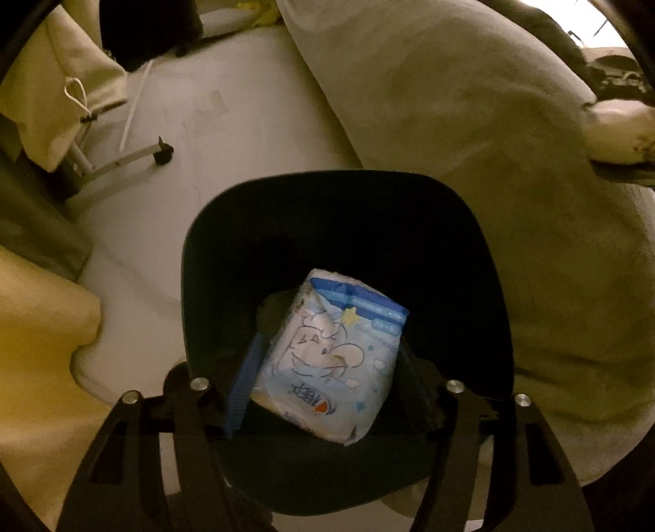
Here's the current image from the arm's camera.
| camera-nearest of the black trash bin at 467,216 and point 244,383 | Point 244,383 |
| camera-to-bed at 471,102 distance | 17.1cm |
| point 236,382 vs the blue-and-white printed packet at 332,360 nearer | Point 236,382 |
| depth at point 307,359 | 10.2cm |
| point 244,383 to the bed at 471,102 straight line | 28.1cm |
